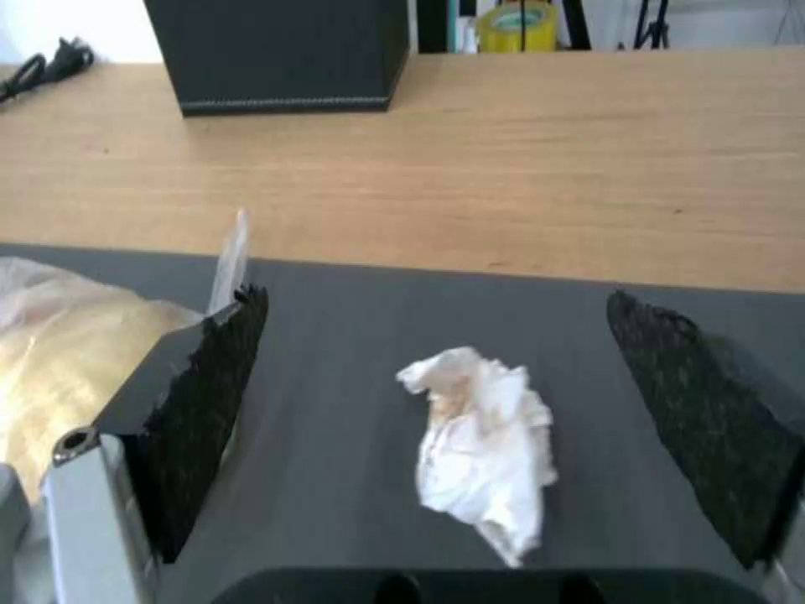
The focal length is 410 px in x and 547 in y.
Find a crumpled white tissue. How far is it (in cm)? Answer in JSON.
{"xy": [487, 445], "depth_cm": 13.1}
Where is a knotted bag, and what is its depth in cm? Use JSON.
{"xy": [67, 361], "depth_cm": 13.5}
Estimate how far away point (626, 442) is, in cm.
16.0
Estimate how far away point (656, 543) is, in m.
0.138
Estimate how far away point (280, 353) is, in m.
0.201
